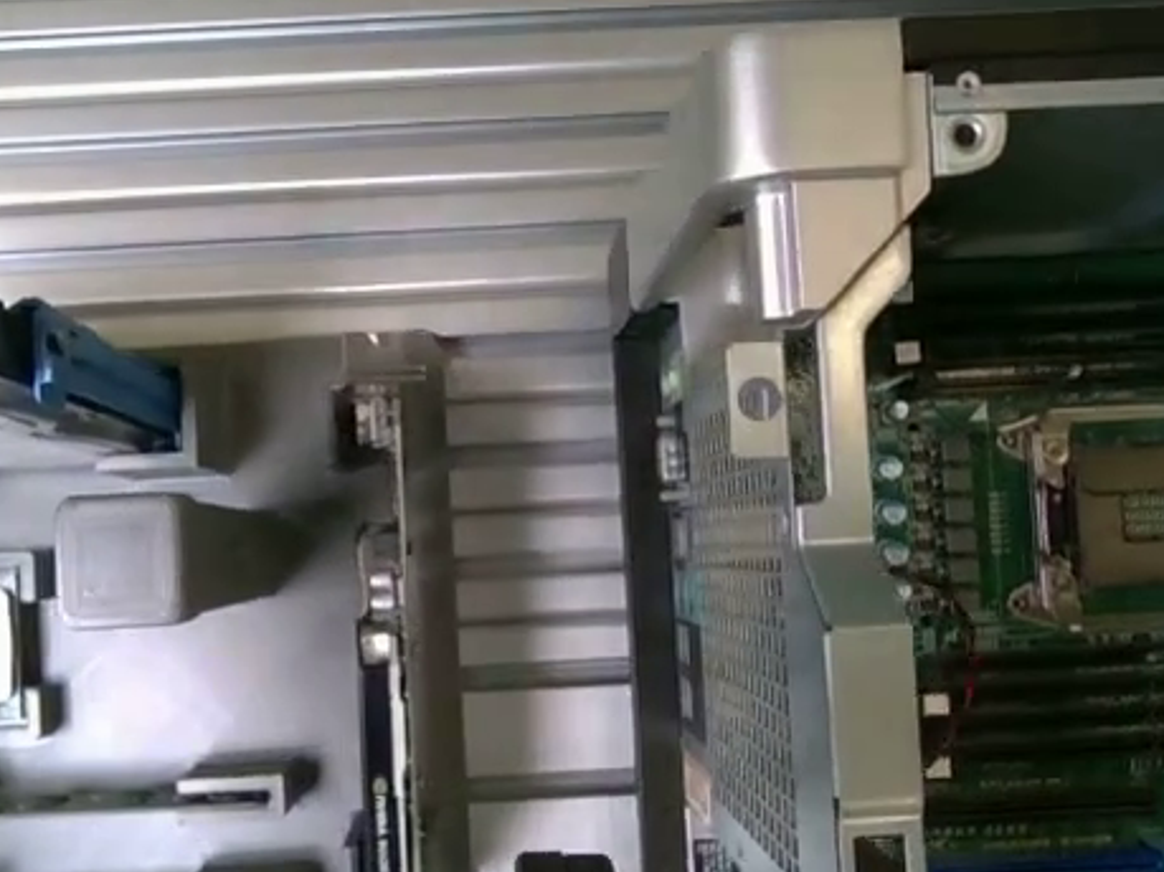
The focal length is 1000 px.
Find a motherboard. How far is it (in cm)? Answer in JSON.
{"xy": [1086, 416], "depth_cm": 34.3}
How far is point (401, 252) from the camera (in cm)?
36.8
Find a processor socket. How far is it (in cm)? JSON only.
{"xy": [1155, 495], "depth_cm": 34.1}
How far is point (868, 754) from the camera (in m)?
0.189
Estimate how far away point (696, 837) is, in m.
0.340
